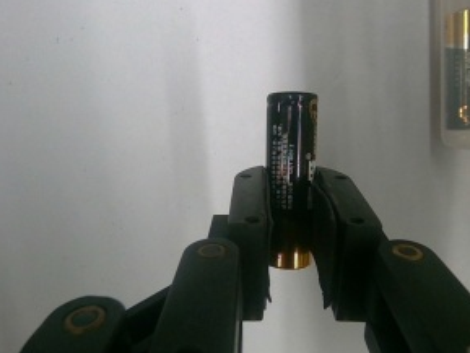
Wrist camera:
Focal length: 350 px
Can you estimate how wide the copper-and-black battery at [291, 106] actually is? approx. 1.3cm
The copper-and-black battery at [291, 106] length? approx. 5.0cm
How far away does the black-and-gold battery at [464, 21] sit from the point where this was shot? approx. 14.4cm
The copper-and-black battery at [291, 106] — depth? approx. 9.4cm
